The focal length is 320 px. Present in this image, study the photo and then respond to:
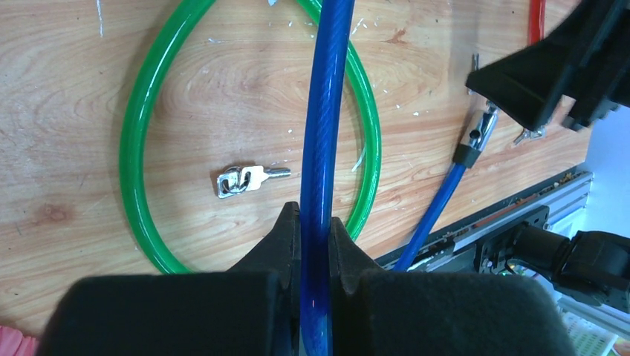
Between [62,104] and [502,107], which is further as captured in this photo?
[502,107]

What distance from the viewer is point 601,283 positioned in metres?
0.366

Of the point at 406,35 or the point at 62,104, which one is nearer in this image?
the point at 62,104

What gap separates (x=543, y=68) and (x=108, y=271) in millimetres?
317

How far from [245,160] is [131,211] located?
0.074 meters

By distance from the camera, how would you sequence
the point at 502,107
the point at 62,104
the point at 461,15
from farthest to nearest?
the point at 461,15
the point at 502,107
the point at 62,104

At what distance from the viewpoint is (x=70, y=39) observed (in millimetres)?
151

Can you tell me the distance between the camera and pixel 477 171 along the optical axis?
385mm

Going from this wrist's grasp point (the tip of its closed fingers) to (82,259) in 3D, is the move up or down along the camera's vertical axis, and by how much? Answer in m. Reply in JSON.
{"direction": "down", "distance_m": 0.025}

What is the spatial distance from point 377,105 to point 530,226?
0.357m

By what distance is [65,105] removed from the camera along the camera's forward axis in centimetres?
15.5

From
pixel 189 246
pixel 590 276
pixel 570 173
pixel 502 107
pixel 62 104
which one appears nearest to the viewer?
pixel 62 104

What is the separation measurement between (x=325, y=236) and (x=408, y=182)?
0.223 m

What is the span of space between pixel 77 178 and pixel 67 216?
0.021 m

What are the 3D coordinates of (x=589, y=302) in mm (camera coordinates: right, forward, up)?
(327, 386, -148)

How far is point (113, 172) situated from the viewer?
0.571 feet

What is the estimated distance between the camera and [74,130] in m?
0.160

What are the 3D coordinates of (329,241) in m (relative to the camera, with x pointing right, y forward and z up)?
(0.003, 0.111, -0.021)

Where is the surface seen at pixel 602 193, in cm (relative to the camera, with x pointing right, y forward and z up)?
(57.1, 64.1, -2.6)

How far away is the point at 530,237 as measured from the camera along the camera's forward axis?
454mm

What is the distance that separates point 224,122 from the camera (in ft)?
0.662

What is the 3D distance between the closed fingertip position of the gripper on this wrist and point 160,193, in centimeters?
10.4

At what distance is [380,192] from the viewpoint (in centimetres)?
29.8

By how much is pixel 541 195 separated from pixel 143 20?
1.970ft

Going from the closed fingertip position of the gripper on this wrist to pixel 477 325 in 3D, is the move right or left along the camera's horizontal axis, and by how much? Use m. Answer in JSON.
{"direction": "right", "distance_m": 0.016}

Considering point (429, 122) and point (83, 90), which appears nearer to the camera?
point (83, 90)

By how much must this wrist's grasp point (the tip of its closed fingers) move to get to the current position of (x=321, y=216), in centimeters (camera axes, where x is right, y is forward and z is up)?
(0.1, -3.8, 0.6)
